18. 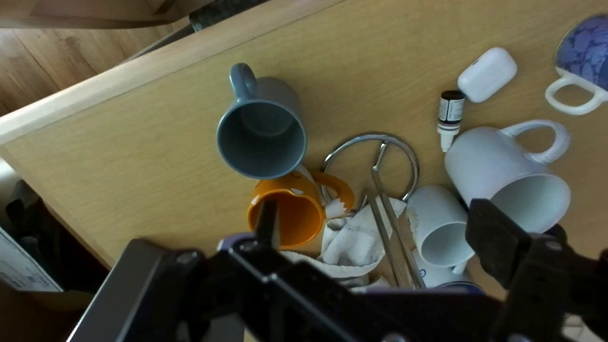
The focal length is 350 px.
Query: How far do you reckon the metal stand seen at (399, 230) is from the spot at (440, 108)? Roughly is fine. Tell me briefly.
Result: I'd say 169 mm.
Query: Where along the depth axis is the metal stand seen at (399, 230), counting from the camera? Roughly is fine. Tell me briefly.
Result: 473 mm or so.
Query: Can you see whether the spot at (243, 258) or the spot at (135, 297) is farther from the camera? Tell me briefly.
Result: The spot at (135, 297) is further.
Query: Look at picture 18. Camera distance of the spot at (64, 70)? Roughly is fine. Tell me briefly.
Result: About 1082 mm from the camera.
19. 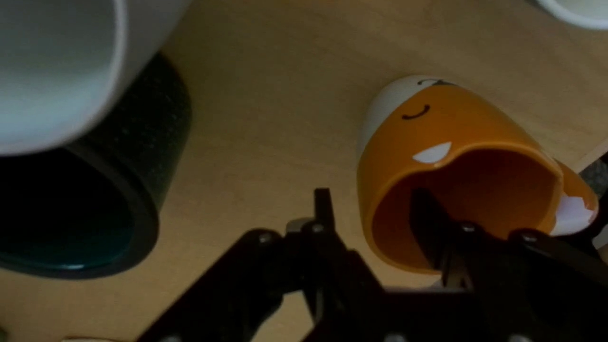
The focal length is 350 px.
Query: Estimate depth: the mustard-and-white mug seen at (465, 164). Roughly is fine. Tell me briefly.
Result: Somewhere near 199 mm.
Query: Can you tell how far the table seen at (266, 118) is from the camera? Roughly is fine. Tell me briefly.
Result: Roughly 220 mm.
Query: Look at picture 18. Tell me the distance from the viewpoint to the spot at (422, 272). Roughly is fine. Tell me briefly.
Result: Depth: 498 mm.
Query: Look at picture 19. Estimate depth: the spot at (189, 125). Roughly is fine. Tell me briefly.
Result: Roughly 211 mm.
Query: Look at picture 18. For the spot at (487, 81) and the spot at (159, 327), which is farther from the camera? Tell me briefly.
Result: I think the spot at (487, 81).
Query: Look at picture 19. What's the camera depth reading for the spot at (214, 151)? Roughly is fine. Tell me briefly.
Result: I'd say 236 mm.
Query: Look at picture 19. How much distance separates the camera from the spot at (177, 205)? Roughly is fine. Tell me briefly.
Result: It's about 269 mm away.
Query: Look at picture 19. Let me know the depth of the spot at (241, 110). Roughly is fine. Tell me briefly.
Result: The spot at (241, 110) sits about 216 mm away.
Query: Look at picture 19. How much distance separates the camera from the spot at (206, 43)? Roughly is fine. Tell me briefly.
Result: It's 188 mm away.
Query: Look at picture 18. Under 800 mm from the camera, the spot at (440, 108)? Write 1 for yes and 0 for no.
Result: 1
